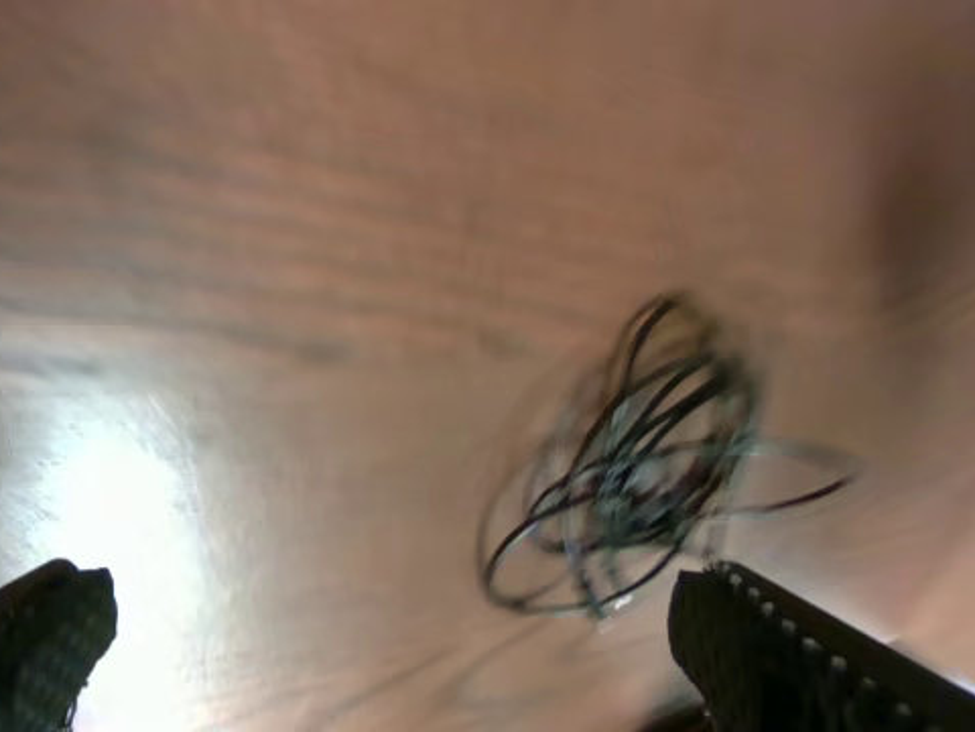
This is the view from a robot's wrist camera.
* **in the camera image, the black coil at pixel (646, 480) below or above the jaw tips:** above
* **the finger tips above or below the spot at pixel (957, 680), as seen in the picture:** above
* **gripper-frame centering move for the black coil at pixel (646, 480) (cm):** right: 15.2 and down: 16.6
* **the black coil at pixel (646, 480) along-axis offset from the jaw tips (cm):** 25.9
